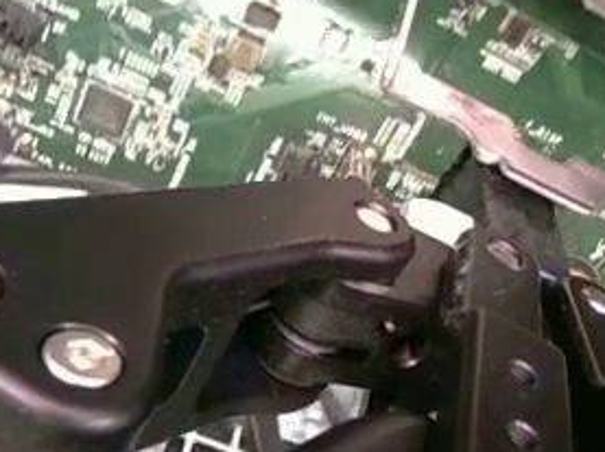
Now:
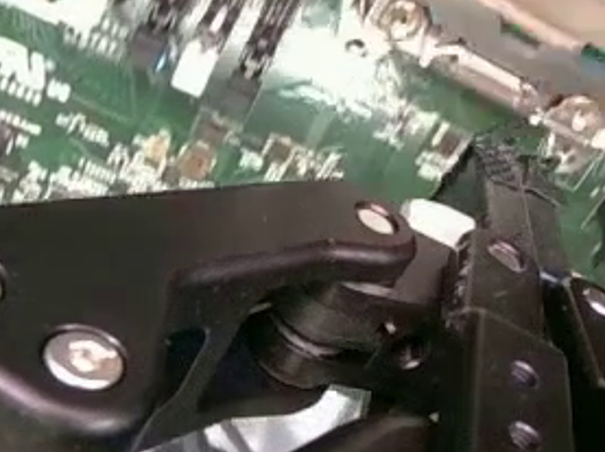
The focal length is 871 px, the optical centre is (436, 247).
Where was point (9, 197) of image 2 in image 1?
[44, 93]
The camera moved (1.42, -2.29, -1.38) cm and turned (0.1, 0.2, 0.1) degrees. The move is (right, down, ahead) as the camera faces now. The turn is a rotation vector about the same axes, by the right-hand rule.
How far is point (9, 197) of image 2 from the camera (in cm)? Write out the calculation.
Match in image 1: (44, 93)
Lens distortion: small
With the camera's turn undone = (44, 93) rotated by (-0.1, -0.2, -0.1) degrees = (40, 95)
Shift in y = 95 − 197 = -102 px
Pixels from centre = 95 − 247 = -152 px
Depth = (focal length × move down − pixels from centre × move ahead) ÷ shift = (871 × (-2.29) − (-152) × (-1.38)) ÷ (-102) = (-1994.59 − 209.76) ÷ (-102) = -2204.35 ÷ (-102) = 21.6 cm
